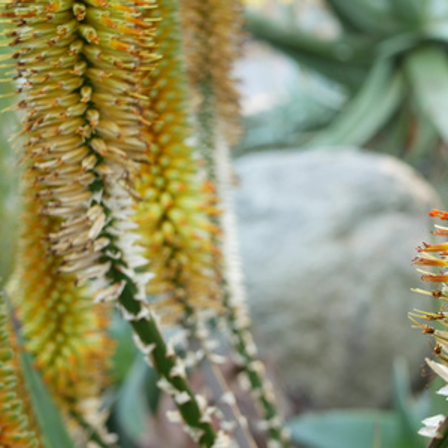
1. I need the width of the rock. I need it in meters. Number only.
0.45
2. How far is the rock @ (333, 269) from the green leaf @ (318, 51)? I need it in meters. Number only.
1.26
3. When you look at this picture and think about how far things are from the camera, which would you say is nearer, the green leaf @ (318, 51) or the rock?
rock
4. the green leaf @ (318, 51) how wide
I need it in meters. Number only.
0.09
